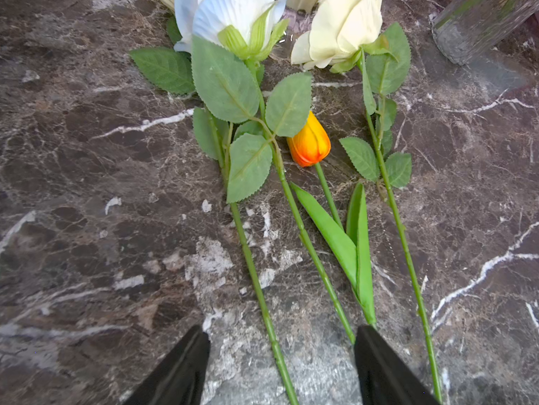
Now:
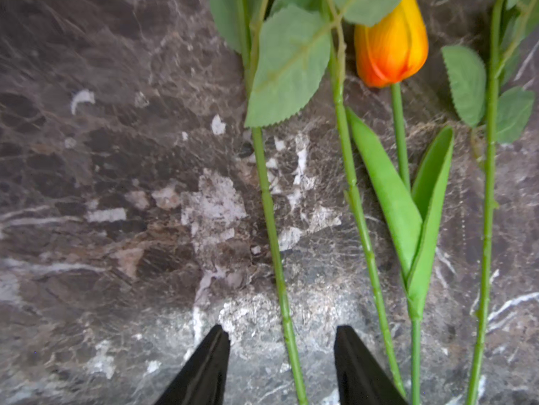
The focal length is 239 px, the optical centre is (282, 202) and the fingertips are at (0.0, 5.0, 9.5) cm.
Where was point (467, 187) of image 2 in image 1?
[385, 219]
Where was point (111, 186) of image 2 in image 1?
[133, 260]
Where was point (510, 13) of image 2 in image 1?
[374, 115]
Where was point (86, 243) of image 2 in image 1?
[113, 306]
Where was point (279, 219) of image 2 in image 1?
[257, 264]
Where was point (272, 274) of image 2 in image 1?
[258, 308]
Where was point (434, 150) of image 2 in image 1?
[355, 199]
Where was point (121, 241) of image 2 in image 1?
[140, 301]
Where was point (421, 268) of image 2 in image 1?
[363, 280]
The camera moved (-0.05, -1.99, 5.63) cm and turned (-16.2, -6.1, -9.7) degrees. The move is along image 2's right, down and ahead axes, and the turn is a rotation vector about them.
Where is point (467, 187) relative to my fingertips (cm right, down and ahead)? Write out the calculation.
In image 1: (385, 219)
Lens distortion: small
With the camera's turn undone = (385, 219) rotated by (16.2, 6.1, 9.7) degrees = (419, 171)
Disparity in x = 419 - 467 = -48 px
Pixels from centre = 419 - 282 = 137 px
Depth = (focal length × move right - pixels from centre × move ahead) / disparity = (239 × (-0.05) - 137 × 5.63) / (-48) = (-11.95 - 771.31) / (-48) = -783.26 / (-48) = 16.3 cm
Right of the camera = (x - centre x) × depth / focal length = (467 - 282) × 16.3 / 239 = 12.6 cm
Down from the camera = (y - centre y) × depth / focal length = (187 - 202) × 16.3 / 239 = -1.0 cm
From the fingertips = (right, down, depth) - fingertips = (12.6, -1.0, 16.3) - (0.0, 5.0, 9.5) = (12.6, -6.0, 6.8) cm
Between the fingers? no
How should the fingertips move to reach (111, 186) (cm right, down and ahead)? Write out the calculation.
In image 1: (133, 260)
Lens distortion: small
With the camera's turn undone = (133, 260) rotated by (16.2, 6.1, 9.7) degrees = (166, 168)
Disparity in x = 166 - 111 = 55 px
Pixels from centre = 166 - 282 = -116 px
Depth = (focal length × move right - pixels from centre × move ahead) / disparity = (239 × (-0.05) - (-116) × 5.63) / 55 = (-11.95 - (-653.08)) / 55 = 641.13 / 55 = 11.7 cm
Right of the camera = (x - centre x) × depth / focal length = (111 - 282) × 11.7 / 239 = -8.4 cm
Down from the camera = (y - centre y) × depth / focal length = (186 - 202) × 11.7 / 239 = -0.8 cm
From the fingertips = (right, down, depth) - fingertips = (-8.4, -0.8, 11.7) - (0.0, 5.0, 9.5) = (-8.4, -5.8, 2.2) cm
Between the fingers? no
